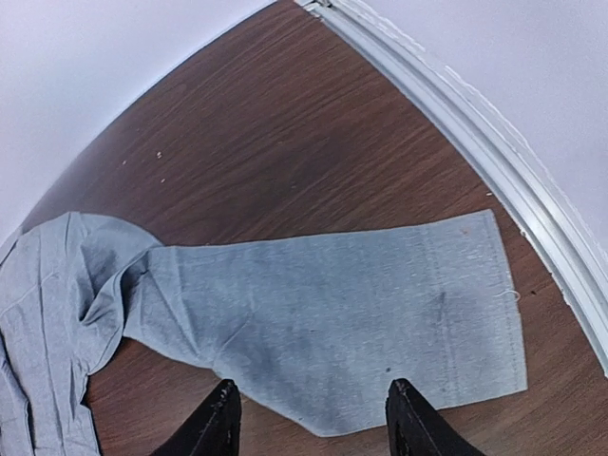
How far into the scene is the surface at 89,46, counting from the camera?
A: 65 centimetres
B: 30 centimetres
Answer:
B
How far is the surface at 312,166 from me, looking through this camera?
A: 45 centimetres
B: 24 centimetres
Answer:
B
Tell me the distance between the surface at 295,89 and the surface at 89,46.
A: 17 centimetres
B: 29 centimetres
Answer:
B
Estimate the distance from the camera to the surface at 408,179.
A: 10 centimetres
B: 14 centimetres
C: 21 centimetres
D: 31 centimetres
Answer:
C
